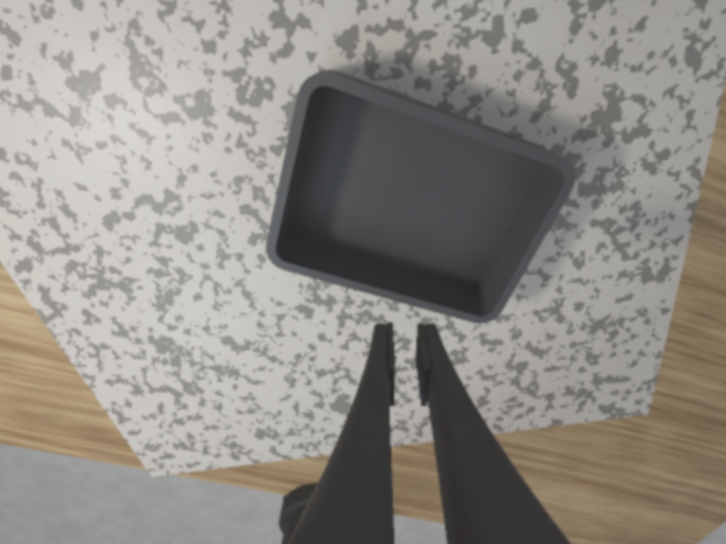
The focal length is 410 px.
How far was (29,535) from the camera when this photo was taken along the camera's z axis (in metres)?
1.487

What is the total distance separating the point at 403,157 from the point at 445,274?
0.282 feet

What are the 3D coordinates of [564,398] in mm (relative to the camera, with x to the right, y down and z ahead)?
(174, 110, 345)

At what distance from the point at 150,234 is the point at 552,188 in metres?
0.255

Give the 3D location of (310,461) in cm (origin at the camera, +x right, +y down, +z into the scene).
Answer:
(-5.0, 18.3, 38.6)

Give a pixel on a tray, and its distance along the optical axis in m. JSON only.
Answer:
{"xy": [410, 200], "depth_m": 0.265}

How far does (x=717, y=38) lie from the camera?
0.738ft

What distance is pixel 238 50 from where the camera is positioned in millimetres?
232

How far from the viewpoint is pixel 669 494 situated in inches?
15.98

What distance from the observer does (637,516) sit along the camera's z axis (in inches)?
16.65

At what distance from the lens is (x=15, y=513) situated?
1.423m

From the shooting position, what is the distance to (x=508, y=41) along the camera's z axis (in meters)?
0.228

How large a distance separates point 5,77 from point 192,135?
0.102 meters

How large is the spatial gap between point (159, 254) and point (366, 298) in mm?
147

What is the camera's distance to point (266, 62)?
0.769 feet
